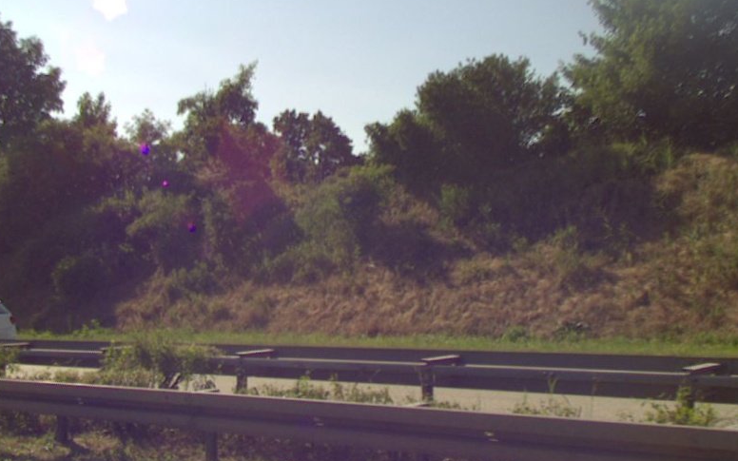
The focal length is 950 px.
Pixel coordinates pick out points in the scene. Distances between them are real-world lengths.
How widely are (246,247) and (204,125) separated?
1195cm

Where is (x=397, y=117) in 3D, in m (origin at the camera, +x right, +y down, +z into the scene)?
(0.87, -3.85, 34.25)

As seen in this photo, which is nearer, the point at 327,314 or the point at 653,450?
the point at 653,450

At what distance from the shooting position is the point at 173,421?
24.0 ft

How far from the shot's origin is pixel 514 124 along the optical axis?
108ft

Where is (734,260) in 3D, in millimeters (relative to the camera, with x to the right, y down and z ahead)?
(8679, 763, 24358)

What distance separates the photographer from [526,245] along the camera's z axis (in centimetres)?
2890

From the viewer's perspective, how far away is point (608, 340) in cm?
2404

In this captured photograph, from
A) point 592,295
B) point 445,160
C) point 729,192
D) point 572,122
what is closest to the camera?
point 592,295

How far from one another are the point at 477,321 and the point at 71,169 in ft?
80.8

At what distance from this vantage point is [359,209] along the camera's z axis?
32894 millimetres

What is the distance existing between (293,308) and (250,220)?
237 inches

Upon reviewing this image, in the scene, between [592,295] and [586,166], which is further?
[586,166]

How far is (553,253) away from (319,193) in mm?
11582

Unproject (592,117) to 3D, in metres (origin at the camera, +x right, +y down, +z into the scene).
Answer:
(7.49, -3.71, 34.41)

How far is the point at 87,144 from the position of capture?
4352 cm

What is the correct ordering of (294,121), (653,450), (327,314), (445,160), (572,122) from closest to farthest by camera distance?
(653,450) < (327,314) < (445,160) < (572,122) < (294,121)

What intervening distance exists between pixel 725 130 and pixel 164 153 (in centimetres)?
2280

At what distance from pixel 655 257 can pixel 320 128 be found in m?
17.7

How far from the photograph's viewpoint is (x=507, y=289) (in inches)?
1081

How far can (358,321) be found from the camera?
2896 cm

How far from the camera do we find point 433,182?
111 ft

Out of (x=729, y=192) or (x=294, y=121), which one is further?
(x=294, y=121)
